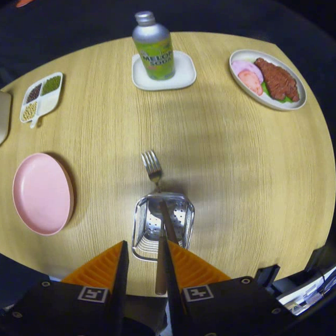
Estimate depth: point (x=50, y=106). Give it in inches. A rough figure will do. Digits only.
13
I want to know how far point (x=77, y=157) is from the camera. Give it in inches. A rough figure will do. Digits only.
13
Camera distance of point (x=172, y=61) in inches? A rough figure will do. Digits only.
10
In this image, which is closer: point (x=246, y=129) or point (x=29, y=92)?
point (x=246, y=129)
Say whether point (x=258, y=169) sits closer to the lens than point (x=37, y=140) does. True or false?
True.
